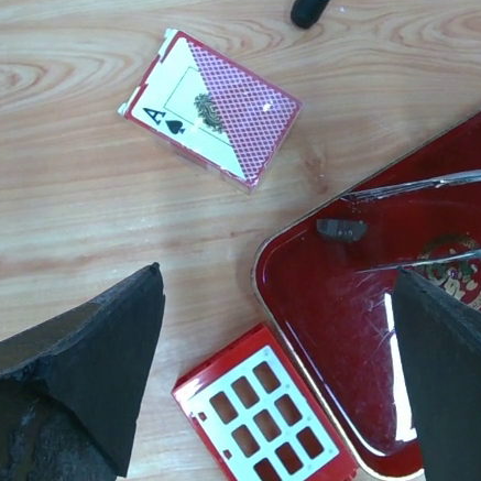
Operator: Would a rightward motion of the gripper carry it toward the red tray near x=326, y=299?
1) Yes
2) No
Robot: 1
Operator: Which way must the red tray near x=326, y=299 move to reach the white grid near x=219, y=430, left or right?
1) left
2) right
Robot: 1
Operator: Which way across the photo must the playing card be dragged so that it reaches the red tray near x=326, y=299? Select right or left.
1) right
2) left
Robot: 1
